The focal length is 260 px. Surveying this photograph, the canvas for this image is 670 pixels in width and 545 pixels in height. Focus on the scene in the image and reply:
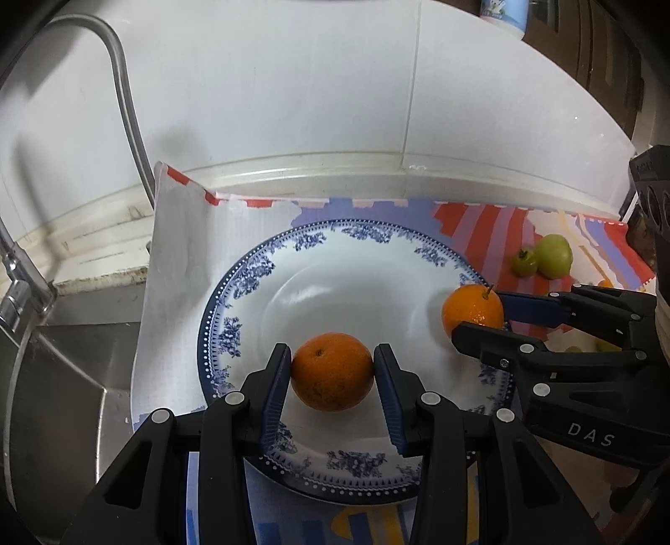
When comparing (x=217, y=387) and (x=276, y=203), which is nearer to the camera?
(x=217, y=387)

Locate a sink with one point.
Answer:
[76,377]

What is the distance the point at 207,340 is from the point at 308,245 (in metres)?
0.113

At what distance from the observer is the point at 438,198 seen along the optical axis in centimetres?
27.4

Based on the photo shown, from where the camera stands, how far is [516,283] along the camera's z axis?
0.674 ft

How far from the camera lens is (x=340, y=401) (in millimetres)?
107

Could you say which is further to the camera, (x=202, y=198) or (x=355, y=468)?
(x=202, y=198)

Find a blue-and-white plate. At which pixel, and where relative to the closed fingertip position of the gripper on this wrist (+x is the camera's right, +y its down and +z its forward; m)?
[235, 294], offset (-0.069, -0.028, 0.046)

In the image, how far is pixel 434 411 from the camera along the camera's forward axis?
0.069 meters

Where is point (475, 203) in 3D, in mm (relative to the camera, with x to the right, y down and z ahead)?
(185, -105, 281)

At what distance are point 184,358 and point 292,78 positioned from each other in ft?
0.782

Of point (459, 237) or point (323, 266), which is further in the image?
point (459, 237)

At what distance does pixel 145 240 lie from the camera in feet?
0.765

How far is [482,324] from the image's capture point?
0.126 m

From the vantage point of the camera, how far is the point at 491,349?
10.4 centimetres

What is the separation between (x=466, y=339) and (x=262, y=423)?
0.109m

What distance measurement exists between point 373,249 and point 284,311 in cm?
9.3

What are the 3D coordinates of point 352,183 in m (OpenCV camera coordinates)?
(0.021, -0.104, 0.250)

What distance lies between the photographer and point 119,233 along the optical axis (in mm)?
228
